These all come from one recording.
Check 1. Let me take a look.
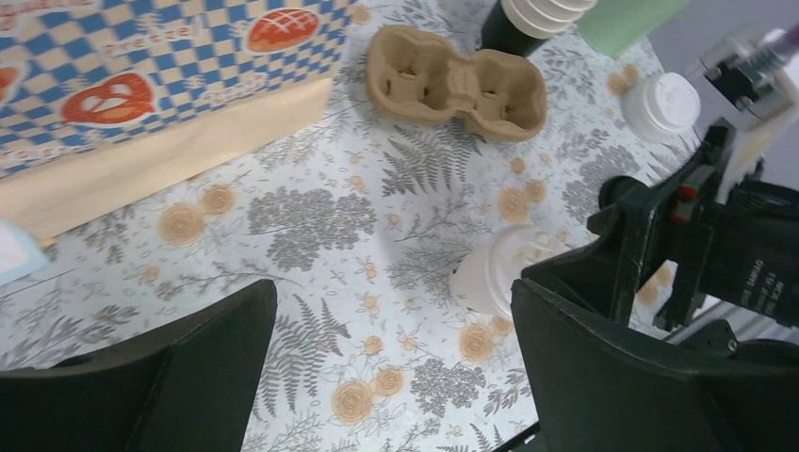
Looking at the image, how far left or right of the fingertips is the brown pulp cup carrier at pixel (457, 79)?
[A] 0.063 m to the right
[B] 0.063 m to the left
[A]
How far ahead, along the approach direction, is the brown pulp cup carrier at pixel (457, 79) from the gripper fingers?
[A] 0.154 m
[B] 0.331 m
[B]
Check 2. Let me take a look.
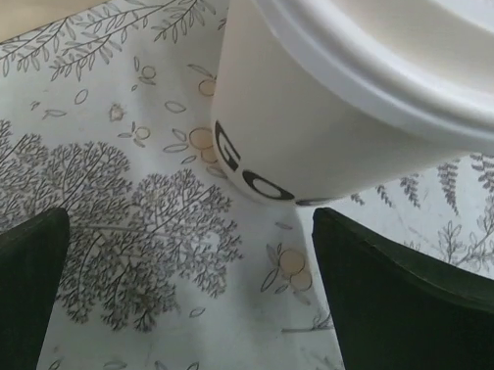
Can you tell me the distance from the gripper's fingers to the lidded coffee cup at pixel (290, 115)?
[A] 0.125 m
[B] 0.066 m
[B]
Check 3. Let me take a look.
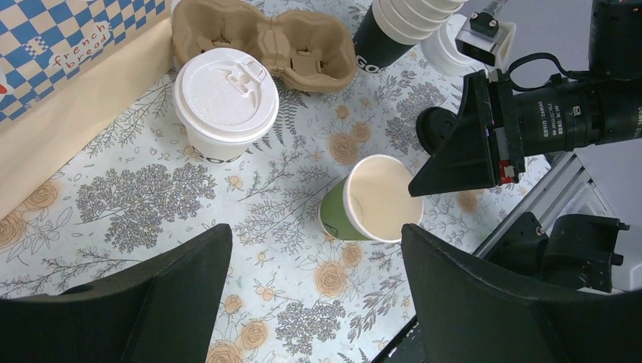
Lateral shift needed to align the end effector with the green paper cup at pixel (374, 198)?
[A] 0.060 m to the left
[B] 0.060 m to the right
[B]
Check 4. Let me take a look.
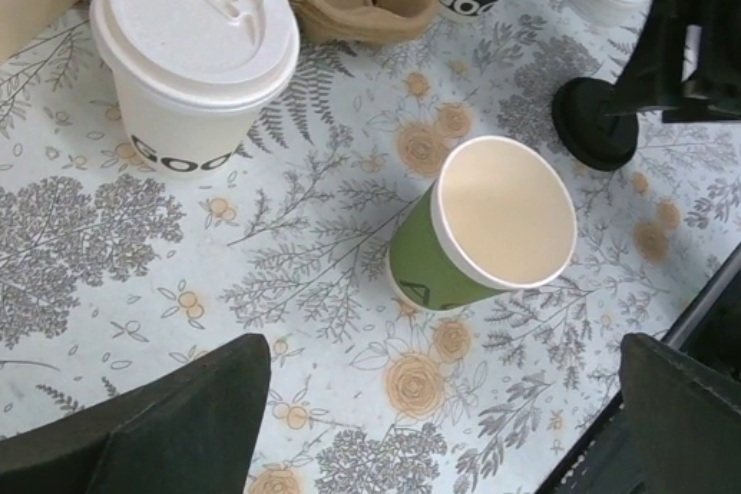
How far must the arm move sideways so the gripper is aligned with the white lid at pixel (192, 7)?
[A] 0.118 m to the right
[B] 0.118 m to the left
[B]
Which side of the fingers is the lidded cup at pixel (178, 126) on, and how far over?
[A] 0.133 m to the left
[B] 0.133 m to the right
[A]
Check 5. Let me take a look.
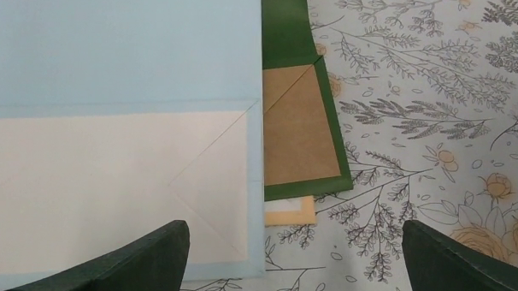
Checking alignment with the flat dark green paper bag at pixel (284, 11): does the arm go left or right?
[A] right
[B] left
[B]
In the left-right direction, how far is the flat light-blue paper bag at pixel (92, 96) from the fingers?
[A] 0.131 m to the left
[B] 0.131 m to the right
[A]
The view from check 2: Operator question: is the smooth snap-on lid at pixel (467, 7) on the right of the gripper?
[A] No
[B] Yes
[B]
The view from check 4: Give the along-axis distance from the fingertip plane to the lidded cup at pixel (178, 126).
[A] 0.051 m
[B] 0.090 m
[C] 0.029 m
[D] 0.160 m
[D]
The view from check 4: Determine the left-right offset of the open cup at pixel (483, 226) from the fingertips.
0.019 m to the right
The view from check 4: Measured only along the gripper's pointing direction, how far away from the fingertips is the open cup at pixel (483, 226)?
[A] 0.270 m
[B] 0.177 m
[B]
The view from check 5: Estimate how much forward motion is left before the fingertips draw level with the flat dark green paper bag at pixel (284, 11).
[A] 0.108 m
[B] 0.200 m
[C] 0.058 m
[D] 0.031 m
[B]
